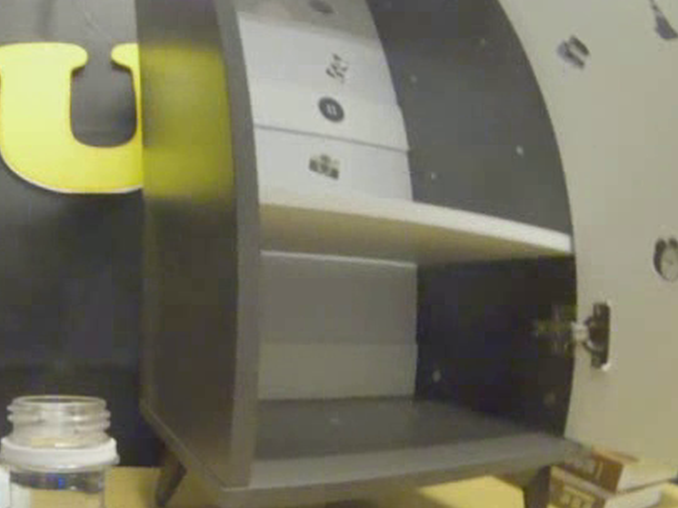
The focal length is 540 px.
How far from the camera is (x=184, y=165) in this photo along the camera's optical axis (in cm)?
44.7

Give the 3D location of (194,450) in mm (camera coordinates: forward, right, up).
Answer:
(369, -103, -169)

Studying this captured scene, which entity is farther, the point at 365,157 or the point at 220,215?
the point at 365,157

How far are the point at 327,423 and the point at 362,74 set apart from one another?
0.579m

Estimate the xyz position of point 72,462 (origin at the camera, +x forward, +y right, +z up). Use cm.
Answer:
(10.3, -5.9, -5.5)

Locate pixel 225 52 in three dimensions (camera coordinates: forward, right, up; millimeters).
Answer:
(338, -60, 155)

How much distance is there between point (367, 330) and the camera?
27.57 inches

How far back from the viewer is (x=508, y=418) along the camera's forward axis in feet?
1.877

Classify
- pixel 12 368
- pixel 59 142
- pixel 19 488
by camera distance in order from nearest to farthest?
pixel 19 488 → pixel 12 368 → pixel 59 142

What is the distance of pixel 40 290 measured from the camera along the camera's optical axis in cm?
63.9

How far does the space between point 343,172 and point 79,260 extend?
1.308 ft

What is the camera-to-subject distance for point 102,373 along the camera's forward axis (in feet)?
2.175

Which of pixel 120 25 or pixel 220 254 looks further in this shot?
pixel 120 25

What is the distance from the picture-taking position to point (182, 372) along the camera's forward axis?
16.68 inches

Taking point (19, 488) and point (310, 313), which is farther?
point (310, 313)

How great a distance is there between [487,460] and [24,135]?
29.31 inches

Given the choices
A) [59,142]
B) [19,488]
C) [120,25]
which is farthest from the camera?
[120,25]

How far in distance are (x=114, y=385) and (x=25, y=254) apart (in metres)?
0.249

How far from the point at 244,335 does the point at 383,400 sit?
393 mm

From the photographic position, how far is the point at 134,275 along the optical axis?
0.709 m

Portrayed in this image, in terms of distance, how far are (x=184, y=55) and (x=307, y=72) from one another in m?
0.338

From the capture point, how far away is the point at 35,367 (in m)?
0.617

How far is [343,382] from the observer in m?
0.673
